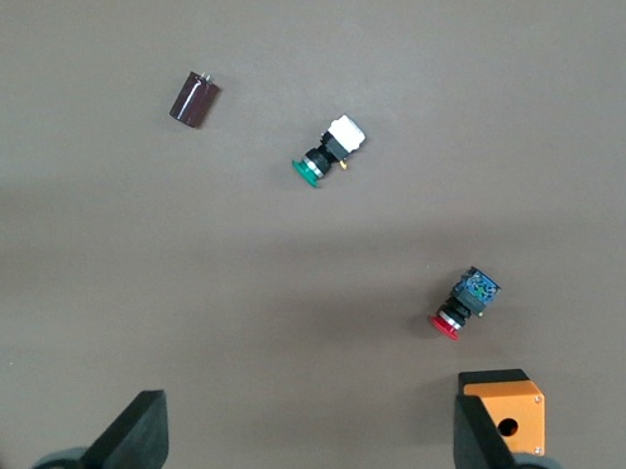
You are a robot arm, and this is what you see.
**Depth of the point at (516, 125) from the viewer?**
about 511 millimeters

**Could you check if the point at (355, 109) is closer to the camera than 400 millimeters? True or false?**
false

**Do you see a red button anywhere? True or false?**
true

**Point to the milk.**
no milk visible

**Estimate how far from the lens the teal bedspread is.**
no teal bedspread in this image

